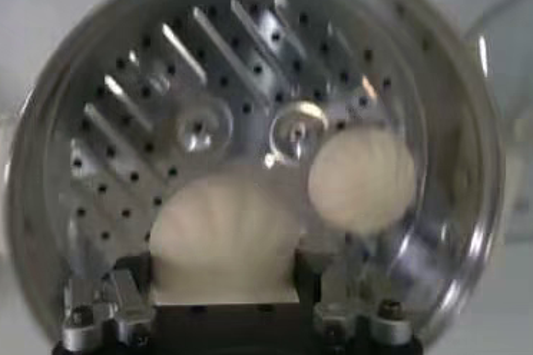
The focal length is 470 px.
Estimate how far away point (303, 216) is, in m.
0.365
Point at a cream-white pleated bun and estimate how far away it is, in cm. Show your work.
Pixel: (361, 171)
Edge pixels: (308, 181), (414, 181)
Span in the image = 414 - 308 = 106 px
Real span ≈ 7.3 cm
Distance from the camera = focal length * real span / span in the image = 470 * 7.3 / 106 = 32.4 cm
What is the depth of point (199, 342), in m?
0.149
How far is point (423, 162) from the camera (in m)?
0.356
